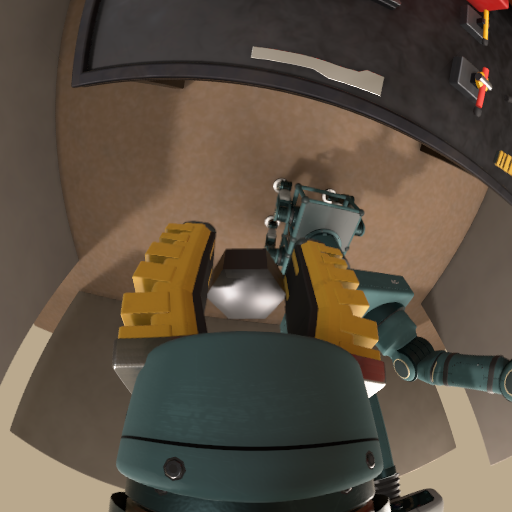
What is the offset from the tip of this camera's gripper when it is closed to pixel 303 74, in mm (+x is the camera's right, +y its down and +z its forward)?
(111, -421, 291)

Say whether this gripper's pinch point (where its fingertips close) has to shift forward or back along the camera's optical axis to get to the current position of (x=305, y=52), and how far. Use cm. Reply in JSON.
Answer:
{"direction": "forward", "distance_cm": 25.7}

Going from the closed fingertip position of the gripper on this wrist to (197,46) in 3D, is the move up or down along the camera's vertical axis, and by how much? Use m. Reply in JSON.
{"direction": "up", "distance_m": 0.482}

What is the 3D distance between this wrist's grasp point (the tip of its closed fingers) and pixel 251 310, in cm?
2.4

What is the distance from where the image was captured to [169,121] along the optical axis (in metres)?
1.11

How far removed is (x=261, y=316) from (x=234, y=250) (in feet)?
0.13

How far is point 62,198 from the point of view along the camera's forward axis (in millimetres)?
1309

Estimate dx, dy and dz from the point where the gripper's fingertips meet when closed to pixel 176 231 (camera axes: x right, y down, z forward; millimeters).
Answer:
(-35, -17, -15)

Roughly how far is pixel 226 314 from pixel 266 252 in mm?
42

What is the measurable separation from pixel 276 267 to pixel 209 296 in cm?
4.1

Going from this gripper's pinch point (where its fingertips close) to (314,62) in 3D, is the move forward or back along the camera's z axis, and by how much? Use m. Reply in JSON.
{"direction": "forward", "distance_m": 0.262}

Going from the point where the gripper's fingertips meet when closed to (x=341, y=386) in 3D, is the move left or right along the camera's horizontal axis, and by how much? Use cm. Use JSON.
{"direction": "right", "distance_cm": 2.0}

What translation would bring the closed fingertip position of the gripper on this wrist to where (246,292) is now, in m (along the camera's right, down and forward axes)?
(-0.002, 0.012, -0.005)

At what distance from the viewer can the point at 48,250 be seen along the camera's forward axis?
123.3 centimetres

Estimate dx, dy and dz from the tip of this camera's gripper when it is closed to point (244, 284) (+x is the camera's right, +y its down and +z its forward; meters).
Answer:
(-0.003, 0.008, -0.006)

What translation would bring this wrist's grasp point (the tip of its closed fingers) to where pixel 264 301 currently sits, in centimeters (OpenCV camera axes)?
(0.7, 1.8, -0.1)

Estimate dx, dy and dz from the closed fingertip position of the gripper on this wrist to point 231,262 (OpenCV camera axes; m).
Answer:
(-0.010, -0.002, -0.001)

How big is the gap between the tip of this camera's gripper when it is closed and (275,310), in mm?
1973

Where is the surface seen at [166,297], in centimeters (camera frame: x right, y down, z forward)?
(-2.8, 1.3, 6.9)

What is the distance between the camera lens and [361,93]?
42.6 cm
